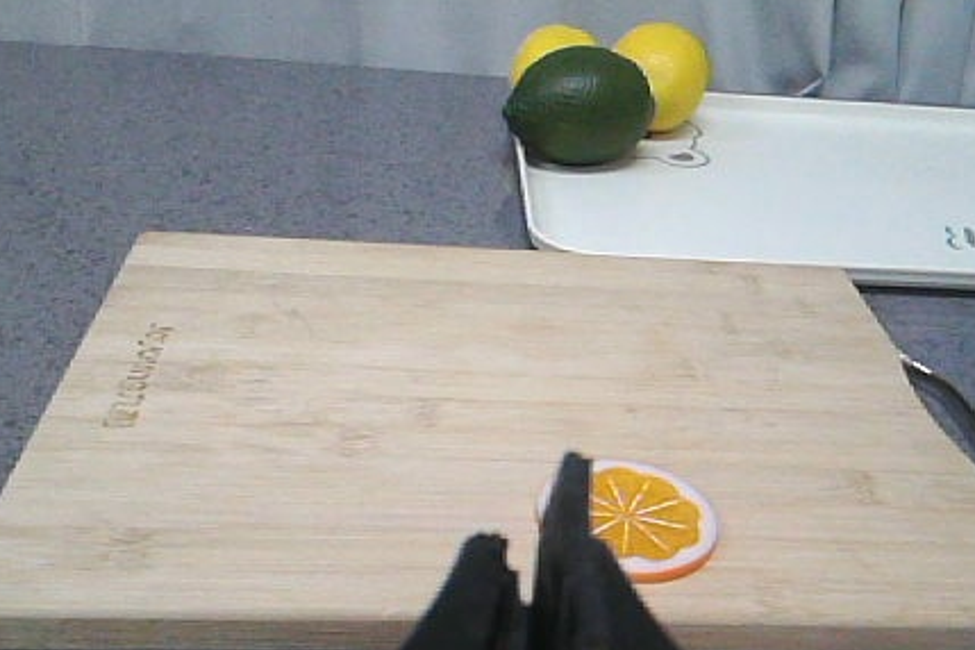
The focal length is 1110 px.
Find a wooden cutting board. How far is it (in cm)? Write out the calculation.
Location: (501, 414)
Edges: (29, 442), (959, 449)
Apparent size = sqrt((959 - 29)^2 + (449 - 442)^2) = 930 px
Actual size ≈ 32.5 cm
Distance = focal length * actual size / apparent size = 1110 * 32.5 / 930 = 38.8 cm
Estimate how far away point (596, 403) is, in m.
0.418
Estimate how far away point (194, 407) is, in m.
0.392
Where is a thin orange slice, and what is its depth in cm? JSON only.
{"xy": [632, 517], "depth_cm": 35.6}
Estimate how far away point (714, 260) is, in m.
0.532
